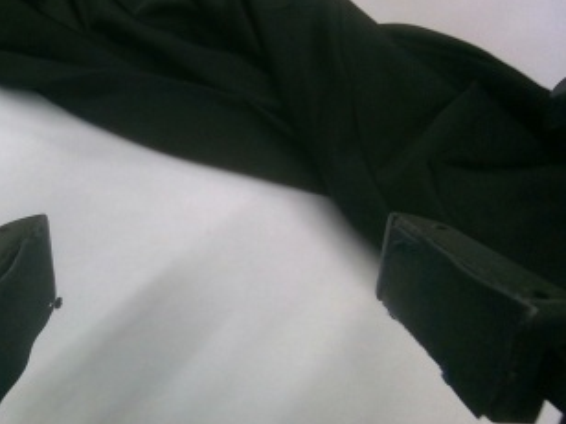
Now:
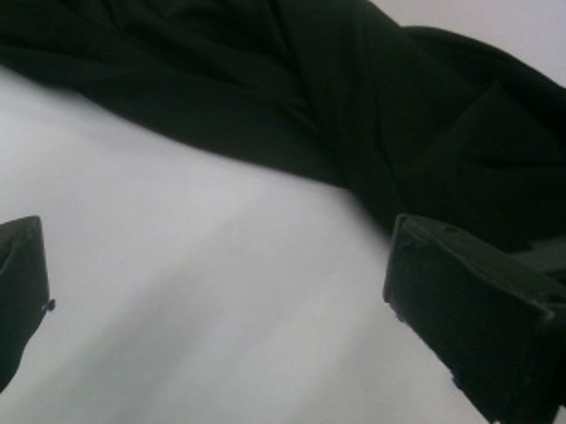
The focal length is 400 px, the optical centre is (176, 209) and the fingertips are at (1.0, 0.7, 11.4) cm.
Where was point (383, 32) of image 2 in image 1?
[359, 29]
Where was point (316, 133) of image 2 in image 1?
[292, 136]
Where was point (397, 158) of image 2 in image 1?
[376, 161]
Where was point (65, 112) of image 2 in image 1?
[25, 116]
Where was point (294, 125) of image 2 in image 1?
[269, 128]
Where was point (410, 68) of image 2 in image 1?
[388, 68]
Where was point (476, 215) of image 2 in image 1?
[461, 219]
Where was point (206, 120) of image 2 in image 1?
[175, 123]
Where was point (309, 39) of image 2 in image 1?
[283, 36]
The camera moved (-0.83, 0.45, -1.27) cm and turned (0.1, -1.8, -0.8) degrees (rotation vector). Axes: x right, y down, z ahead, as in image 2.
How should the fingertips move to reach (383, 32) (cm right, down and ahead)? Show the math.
In image 1: (359, 29)
Lens distortion: small
Without the rotation = (359, 29) rotated by (-0.1, 1.8, 0.8) degrees = (377, 30)
Disparity in x = 377 - 383 = -6 px, too small to triangulate
Estimated depth: about 19.2 cm
Right of the camera = (x - centre x) * depth / focal length = (383 - 176) * 19.2 / 400 = 9.9 cm
Down from the camera = (y - centre y) * depth / focal length = (32 - 209) * 19.2 / 400 = -8.5 cm
From the fingertips = (right, down, depth) - fingertips = (9.9, -8.5, 19.2) - (1.0, 0.7, 11.4) = (8.9, -9.2, 7.8) cm
Would closing now pinch that exact spot? no
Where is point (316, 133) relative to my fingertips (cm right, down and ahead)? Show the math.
In image 1: (292, 136)
Lens distortion: small
Without the rotation = (292, 136) rotated by (-0.1, 1.8, 0.8) degrees = (307, 138)
Disparity in x = 307 - 316 = -9 px, too small to triangulate
Estimated depth: about 19.2 cm
Right of the camera = (x - centre x) * depth / focal length = (316 - 176) * 19.2 / 400 = 6.7 cm
Down from the camera = (y - centre y) * depth / focal length = (133 - 209) * 19.2 / 400 = -3.6 cm
From the fingertips = (right, down, depth) - fingertips = (6.7, -3.6, 19.2) - (1.0, 0.7, 11.4) = (5.7, -4.3, 7.8) cm
Would closing now pinch that exact spot? no
